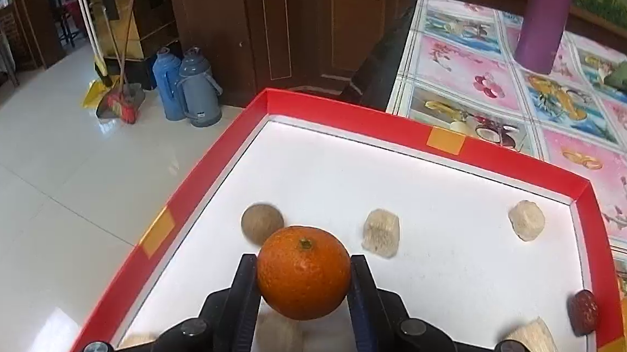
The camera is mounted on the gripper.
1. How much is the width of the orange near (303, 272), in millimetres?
31 millimetres
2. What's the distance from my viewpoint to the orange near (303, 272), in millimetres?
100 millimetres
